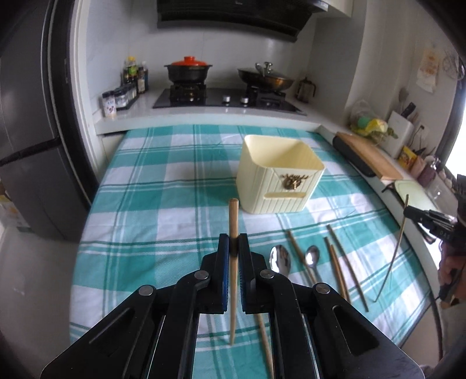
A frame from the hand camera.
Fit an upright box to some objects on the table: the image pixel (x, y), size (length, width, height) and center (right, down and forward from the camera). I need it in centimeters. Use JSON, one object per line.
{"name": "metal spoon", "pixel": [312, 255], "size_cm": [6.7, 3.2, 2.3], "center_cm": [16.0, 14.1, 29.6]}

